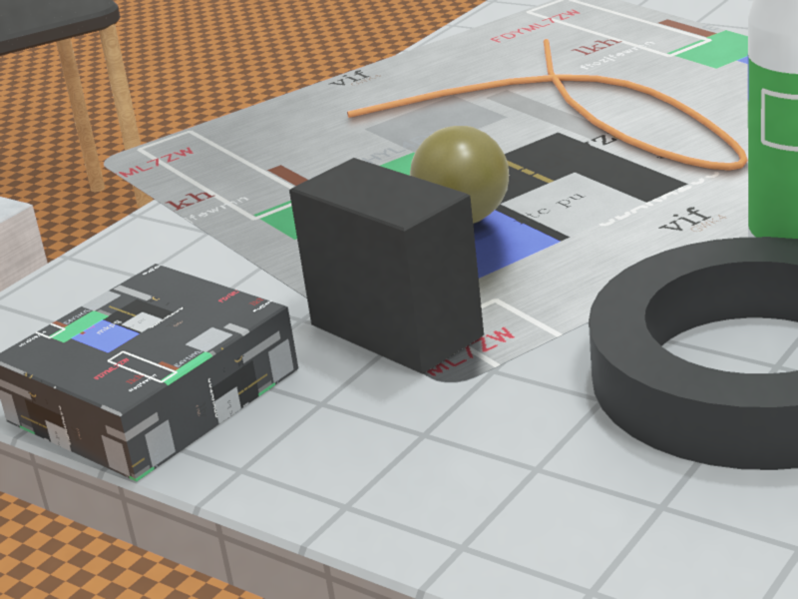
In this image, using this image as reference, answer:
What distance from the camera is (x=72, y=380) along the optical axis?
515mm

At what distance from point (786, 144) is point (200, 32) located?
128.48 inches

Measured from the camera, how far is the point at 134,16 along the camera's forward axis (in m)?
3.868

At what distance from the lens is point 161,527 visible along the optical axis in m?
0.506

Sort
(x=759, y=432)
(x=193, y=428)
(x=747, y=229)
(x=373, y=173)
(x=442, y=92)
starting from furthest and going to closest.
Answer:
(x=442, y=92)
(x=747, y=229)
(x=373, y=173)
(x=193, y=428)
(x=759, y=432)

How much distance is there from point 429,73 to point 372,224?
0.304 metres

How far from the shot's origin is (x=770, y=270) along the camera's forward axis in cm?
54.2

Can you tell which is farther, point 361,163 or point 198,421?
point 361,163

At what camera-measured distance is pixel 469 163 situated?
0.622m

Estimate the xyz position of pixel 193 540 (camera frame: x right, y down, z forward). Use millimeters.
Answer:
(-69, 81, 498)

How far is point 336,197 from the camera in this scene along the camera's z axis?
545 millimetres

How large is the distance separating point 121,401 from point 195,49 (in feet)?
10.408

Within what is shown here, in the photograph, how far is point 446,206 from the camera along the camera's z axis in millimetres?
529

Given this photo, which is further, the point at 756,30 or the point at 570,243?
the point at 570,243

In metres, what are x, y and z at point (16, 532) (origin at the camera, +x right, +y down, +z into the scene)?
(-0.503, 0.306, 1.956)

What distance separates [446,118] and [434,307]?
0.780 feet

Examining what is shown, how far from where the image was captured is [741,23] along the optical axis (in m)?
0.828
